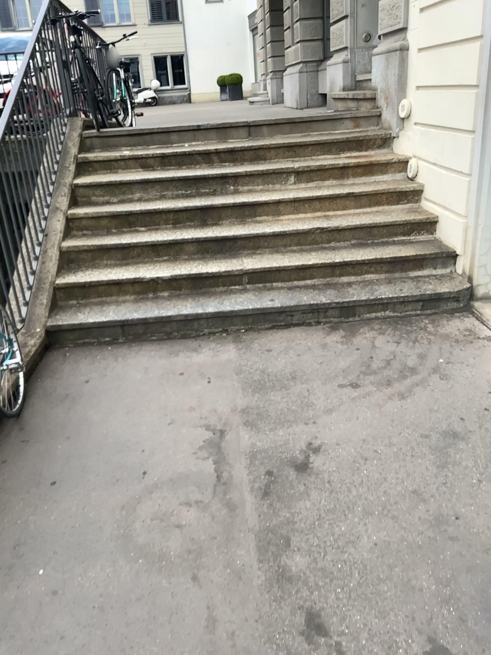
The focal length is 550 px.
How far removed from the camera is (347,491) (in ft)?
7.05

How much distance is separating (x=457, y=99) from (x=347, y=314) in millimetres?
1594

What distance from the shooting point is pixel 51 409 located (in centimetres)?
287

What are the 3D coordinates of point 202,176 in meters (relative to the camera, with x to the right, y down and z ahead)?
(-0.36, -1.23, 4.67)

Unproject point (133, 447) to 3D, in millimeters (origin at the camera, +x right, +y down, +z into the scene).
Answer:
(-511, 584, 2508)

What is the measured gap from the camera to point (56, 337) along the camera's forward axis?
12.1 ft

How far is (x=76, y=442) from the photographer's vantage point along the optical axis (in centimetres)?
257

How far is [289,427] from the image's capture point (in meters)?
2.59

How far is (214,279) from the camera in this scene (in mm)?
3953

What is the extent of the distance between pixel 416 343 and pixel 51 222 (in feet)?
9.15

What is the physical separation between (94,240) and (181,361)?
1.37m

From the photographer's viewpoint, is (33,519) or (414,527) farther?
(33,519)

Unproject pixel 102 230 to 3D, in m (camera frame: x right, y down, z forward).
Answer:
(-1.10, -0.69, 4.22)

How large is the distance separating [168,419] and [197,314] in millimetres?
1195

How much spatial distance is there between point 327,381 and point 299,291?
97 cm

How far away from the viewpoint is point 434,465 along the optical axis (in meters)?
2.26

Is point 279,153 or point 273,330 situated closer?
point 273,330

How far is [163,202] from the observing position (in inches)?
176

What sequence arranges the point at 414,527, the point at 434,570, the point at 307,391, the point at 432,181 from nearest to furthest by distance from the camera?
the point at 434,570 → the point at 414,527 → the point at 307,391 → the point at 432,181

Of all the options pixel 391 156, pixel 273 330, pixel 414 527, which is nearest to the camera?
pixel 414 527

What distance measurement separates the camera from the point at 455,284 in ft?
12.0

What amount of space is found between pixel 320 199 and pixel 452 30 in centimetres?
145

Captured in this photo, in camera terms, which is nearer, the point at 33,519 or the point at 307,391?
the point at 33,519
